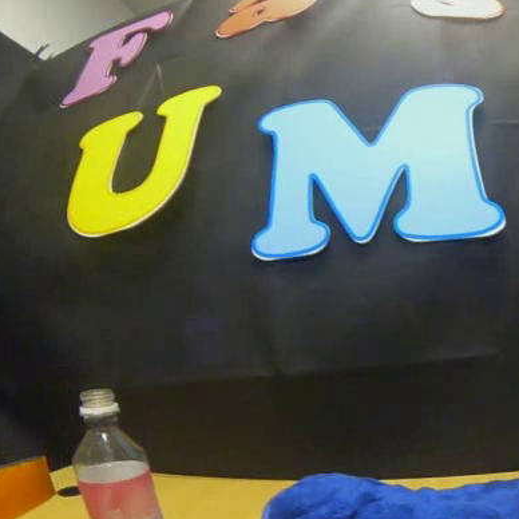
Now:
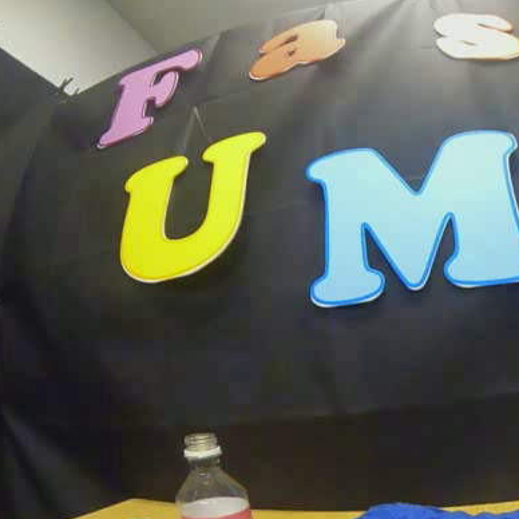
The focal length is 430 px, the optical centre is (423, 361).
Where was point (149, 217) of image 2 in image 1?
[97, 172]
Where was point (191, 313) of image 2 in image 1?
[132, 269]
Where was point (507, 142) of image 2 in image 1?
[473, 96]
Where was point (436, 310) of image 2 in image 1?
[383, 267]
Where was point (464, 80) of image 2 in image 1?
[435, 37]
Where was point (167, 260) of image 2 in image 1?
[111, 214]
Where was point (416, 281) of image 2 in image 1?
[363, 234]
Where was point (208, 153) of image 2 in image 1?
[162, 107]
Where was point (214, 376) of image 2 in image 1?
[151, 335]
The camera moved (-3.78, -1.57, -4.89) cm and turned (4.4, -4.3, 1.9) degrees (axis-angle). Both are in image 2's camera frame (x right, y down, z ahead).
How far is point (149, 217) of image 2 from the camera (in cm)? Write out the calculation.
In image 1: (97, 172)
Lens distortion: too large to triangulate
Depth ≈ 70.1 cm
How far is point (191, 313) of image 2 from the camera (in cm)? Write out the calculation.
In image 1: (132, 269)
Lens distortion: too large to triangulate
Depth ≈ 70.7 cm
